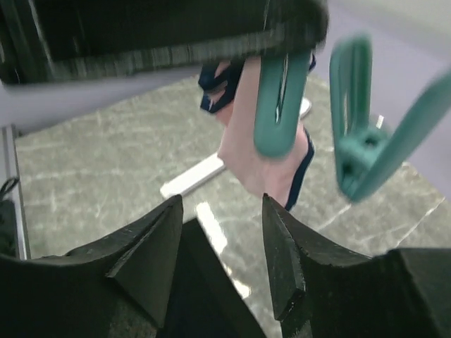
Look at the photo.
the teal clip at pixel (282,74) separation from fingertips (mm) ... 80
